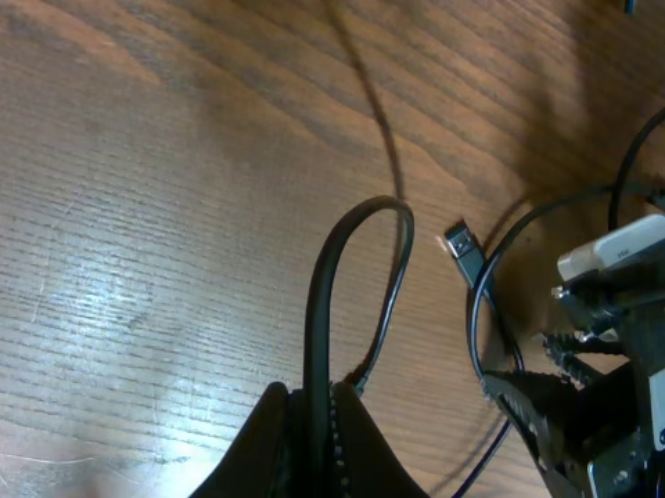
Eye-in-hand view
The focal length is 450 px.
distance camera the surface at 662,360 Somewhere near 16.9 cm.
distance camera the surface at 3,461 Somewhere near 21.3 cm.
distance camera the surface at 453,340 Somewhere near 27.1 cm.
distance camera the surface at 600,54 Somewhere near 24.7 cm.
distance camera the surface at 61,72 Somewhere near 17.8 cm.
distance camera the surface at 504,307 Somewhere near 27.5 cm.
